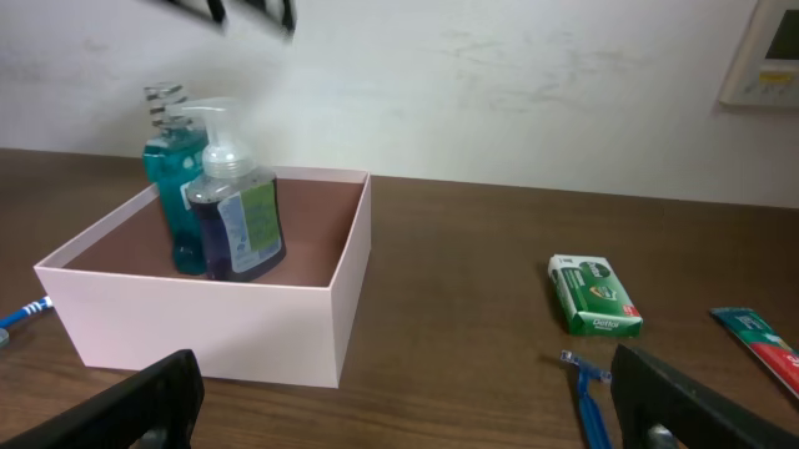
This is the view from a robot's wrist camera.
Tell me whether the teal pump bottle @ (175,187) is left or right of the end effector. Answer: left
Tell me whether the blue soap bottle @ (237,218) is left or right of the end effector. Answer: left
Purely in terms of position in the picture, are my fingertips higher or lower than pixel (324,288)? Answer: lower
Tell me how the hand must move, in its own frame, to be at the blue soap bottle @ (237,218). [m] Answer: left: 0.136, down: 0.068, forward: 0.241
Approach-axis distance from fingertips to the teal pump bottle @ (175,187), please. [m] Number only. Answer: 0.258
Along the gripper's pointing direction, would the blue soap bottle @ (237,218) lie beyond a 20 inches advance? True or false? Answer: false
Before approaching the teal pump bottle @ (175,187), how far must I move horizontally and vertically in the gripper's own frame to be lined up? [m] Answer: left: 0.193, down: 0.046
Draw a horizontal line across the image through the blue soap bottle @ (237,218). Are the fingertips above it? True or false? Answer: false
